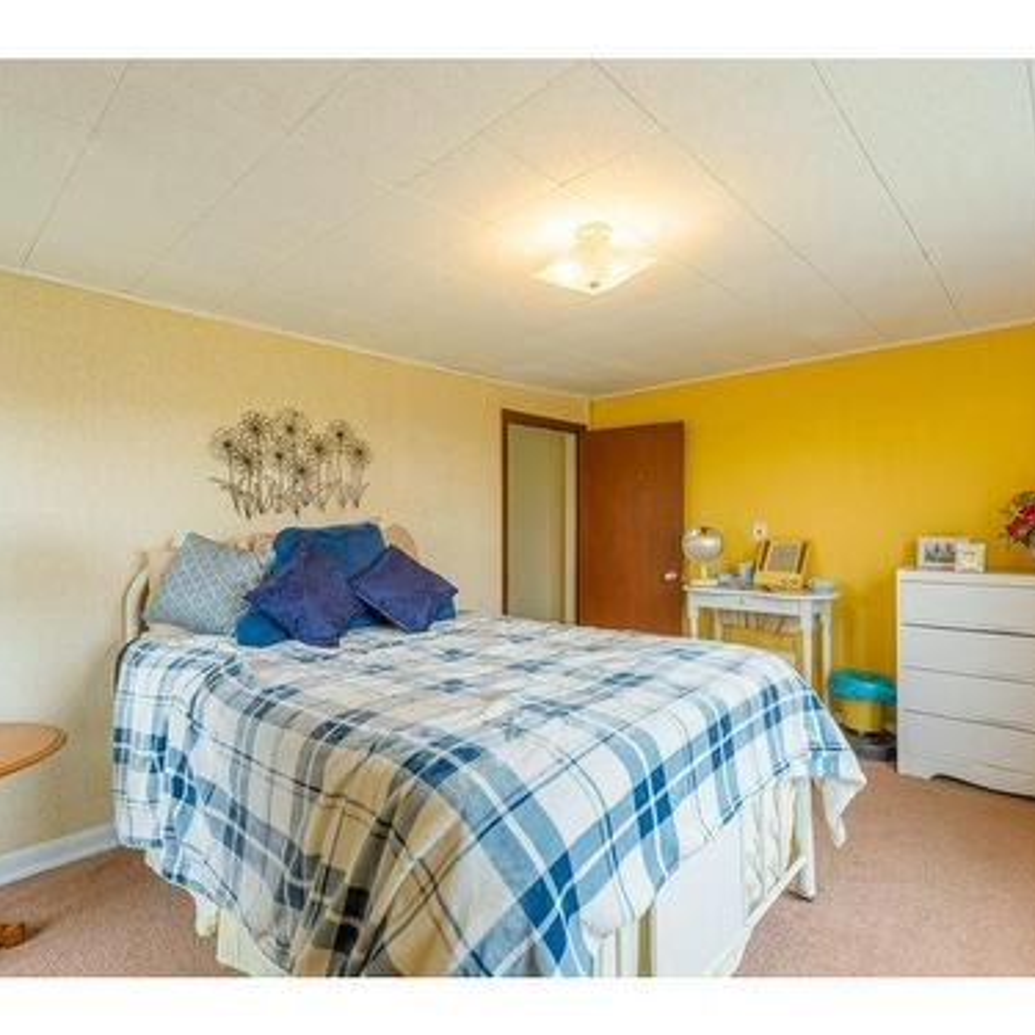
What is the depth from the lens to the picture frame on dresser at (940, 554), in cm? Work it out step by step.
Edges: (916, 539), (966, 541)
Real size across the line of sight ≈ 25.9 cm
Size in pixels = √((966 − 916)² + (541 − 539)²) = 50 px
Focal length ≈ 620 px
Distance from the camera = focal length × real size ÷ size in pixels = 620 × 25.9 ÷ 50 = 321.2 cm
